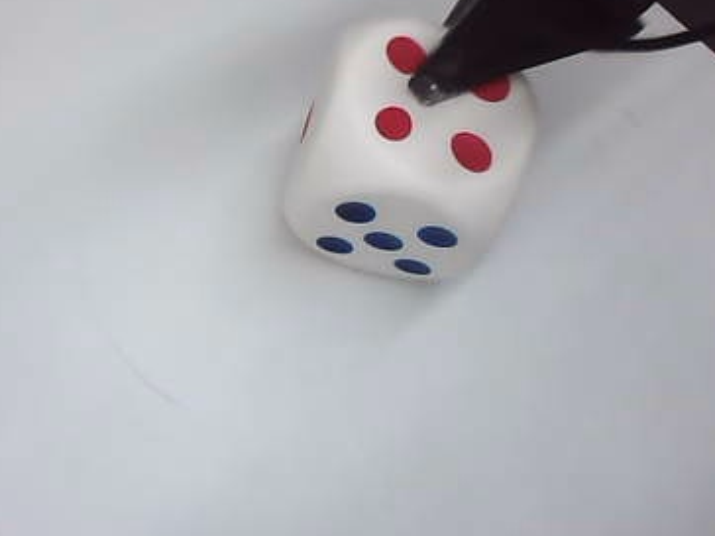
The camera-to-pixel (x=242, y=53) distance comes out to 430 millimetres.
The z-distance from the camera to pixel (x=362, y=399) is 365 millimetres.
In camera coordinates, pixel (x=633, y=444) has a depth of 391 millimetres.
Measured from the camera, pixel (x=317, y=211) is 340 millimetres away.
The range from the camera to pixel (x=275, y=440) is 347 millimetres.
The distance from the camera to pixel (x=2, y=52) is 393 millimetres.
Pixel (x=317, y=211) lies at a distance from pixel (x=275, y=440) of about 91 millimetres.
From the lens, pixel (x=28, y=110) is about 383 millimetres away.
